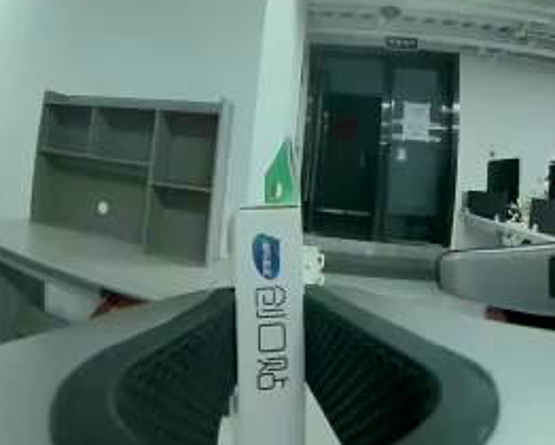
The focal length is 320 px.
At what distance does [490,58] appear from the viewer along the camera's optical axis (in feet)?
10.977

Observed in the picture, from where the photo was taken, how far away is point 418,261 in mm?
3753

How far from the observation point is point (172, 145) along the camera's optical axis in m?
1.204

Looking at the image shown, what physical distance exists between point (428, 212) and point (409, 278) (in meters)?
0.872

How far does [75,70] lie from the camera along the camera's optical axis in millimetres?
1212

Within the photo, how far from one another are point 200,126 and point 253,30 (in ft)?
1.455

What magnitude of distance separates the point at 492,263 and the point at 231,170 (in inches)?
43.73

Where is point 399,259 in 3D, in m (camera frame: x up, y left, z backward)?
(-0.474, -1.436, -3.782)

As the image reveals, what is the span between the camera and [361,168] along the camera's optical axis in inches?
152.43

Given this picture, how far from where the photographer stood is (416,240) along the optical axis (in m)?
3.966

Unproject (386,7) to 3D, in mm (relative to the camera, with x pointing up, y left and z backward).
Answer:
(1814, -992, -2285)

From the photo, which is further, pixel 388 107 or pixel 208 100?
pixel 388 107

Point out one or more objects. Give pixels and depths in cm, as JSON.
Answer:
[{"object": "package", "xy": [272, 361], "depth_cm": 11.0}]

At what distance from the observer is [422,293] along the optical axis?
3208 mm

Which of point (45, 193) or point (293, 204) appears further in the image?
point (45, 193)

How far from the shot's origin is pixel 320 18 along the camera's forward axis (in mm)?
3073

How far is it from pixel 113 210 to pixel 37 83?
793 millimetres

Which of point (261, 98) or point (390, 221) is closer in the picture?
point (261, 98)
